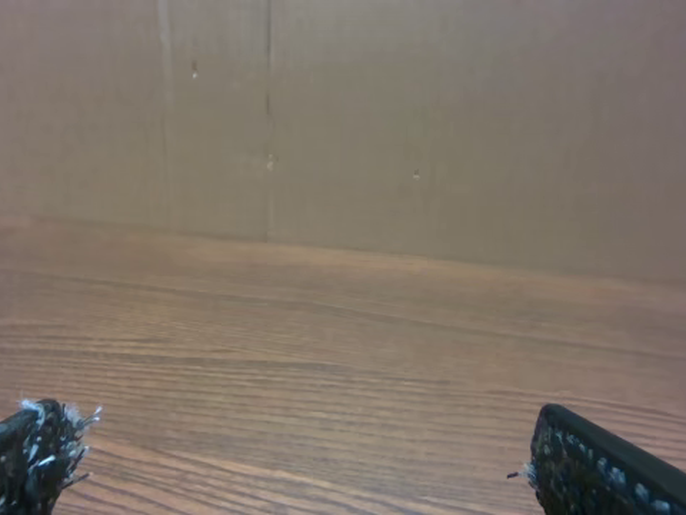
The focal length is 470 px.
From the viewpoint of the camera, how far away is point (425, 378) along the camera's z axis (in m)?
0.403

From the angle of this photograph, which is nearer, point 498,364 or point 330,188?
point 498,364

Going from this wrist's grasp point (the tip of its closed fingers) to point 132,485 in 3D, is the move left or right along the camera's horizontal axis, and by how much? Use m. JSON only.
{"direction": "left", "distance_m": 0.127}

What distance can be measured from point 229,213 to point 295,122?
0.160m

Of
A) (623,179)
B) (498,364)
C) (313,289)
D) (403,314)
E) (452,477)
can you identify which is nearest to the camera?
(452,477)

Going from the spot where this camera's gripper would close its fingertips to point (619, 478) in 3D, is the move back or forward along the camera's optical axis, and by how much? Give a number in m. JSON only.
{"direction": "back", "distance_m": 0.021}

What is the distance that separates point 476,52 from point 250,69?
268 mm

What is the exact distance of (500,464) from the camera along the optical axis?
326mm

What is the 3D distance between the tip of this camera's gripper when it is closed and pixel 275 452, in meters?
0.248

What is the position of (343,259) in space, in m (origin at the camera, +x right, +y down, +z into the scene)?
(0.000, 0.003, 0.613)

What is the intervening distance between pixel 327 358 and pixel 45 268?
380 millimetres

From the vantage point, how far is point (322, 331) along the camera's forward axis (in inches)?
18.04

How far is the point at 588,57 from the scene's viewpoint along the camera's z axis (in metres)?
0.526

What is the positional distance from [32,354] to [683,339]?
626 mm

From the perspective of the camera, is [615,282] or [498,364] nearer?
[498,364]

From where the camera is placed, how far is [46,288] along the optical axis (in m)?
0.498

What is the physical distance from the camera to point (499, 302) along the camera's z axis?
0.534 metres

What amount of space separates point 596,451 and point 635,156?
0.583m

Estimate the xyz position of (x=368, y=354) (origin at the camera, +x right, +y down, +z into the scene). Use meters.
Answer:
(0.022, 0.088, 0.429)

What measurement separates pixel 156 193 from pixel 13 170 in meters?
0.234

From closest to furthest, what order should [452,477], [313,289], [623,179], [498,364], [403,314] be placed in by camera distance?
[452,477], [498,364], [403,314], [313,289], [623,179]

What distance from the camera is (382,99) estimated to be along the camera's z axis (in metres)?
0.565

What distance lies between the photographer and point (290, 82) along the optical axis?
0.570 m

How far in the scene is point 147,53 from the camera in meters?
0.575

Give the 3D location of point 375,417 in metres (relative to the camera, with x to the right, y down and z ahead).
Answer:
(0.024, 0.122, 0.358)

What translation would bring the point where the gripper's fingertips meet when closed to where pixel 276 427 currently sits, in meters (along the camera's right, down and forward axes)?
(-0.042, 0.091, 0.245)

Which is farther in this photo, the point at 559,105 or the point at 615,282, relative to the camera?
the point at 615,282
